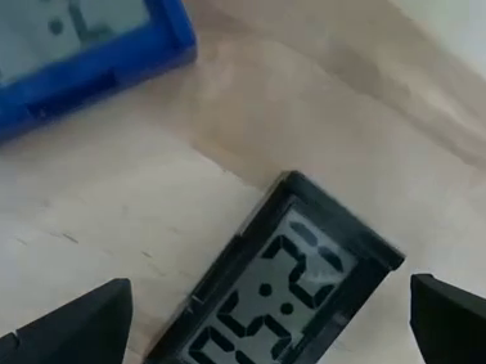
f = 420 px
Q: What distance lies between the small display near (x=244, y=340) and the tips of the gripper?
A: approximately 1.4 cm
